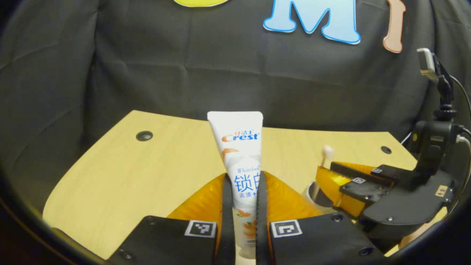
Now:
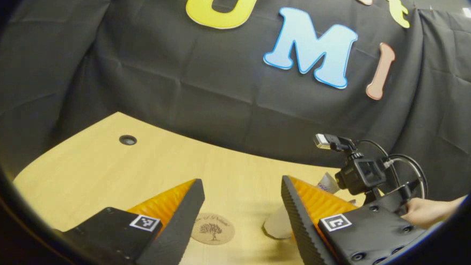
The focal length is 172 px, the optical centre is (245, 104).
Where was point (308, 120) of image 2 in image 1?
[325, 82]
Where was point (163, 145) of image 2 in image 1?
[179, 133]
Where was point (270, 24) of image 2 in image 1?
out of view
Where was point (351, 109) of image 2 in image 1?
[371, 66]
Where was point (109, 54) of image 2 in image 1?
[111, 58]
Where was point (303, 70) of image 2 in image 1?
[309, 29]
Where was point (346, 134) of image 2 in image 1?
[370, 91]
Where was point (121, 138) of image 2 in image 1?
[137, 136]
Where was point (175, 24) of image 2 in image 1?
[166, 14]
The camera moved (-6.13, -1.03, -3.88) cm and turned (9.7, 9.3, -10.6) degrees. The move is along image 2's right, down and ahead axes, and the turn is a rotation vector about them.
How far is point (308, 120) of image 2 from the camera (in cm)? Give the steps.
Match in image 1: (325, 82)
Lens distortion: too large to triangulate
Depth: about 82.8 cm
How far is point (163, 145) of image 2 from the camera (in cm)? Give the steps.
Match in image 1: (179, 133)
Lens distortion: too large to triangulate
Depth: about 55.2 cm
